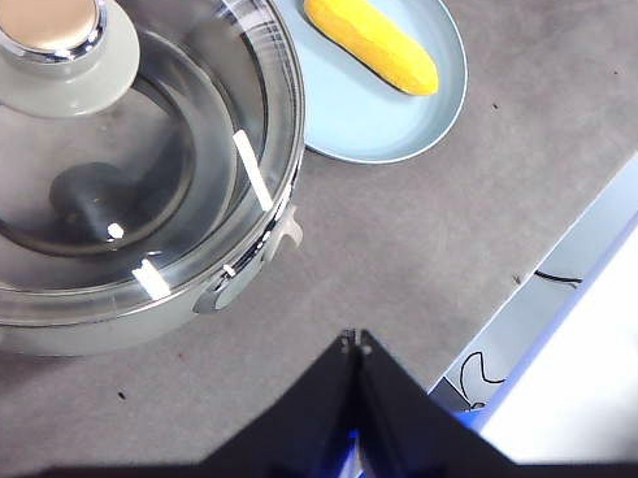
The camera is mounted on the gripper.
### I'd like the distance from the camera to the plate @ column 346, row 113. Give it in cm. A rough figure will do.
48cm.

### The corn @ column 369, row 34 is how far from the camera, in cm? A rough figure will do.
47cm.

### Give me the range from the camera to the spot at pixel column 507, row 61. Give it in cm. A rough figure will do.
54cm.

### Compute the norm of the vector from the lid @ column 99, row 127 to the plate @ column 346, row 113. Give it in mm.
195mm.

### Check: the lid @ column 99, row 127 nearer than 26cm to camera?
No.

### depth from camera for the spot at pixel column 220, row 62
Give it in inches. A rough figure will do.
15in.

